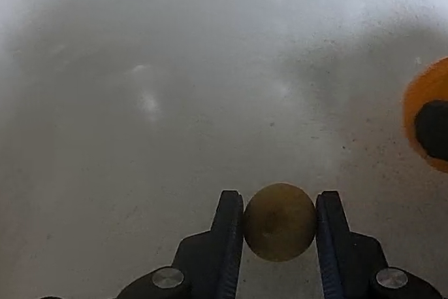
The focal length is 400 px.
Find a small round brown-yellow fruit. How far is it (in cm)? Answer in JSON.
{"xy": [279, 223], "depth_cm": 11.0}
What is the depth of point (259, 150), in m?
0.172
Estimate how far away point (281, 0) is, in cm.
24.2
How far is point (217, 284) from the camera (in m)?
0.079
